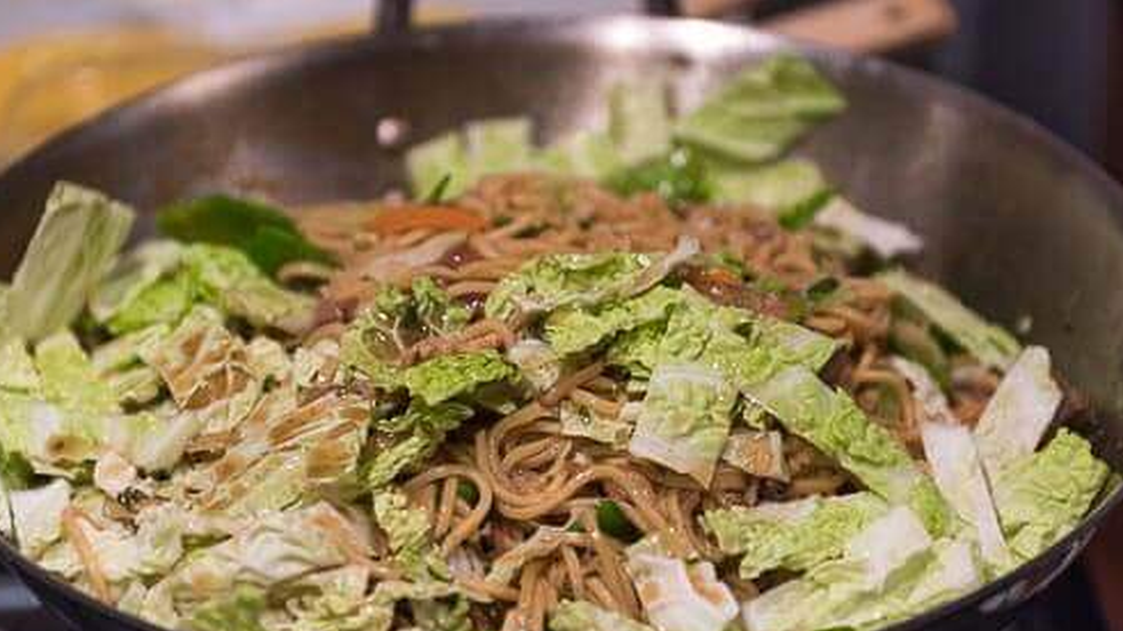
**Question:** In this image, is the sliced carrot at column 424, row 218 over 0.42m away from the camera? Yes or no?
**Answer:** yes

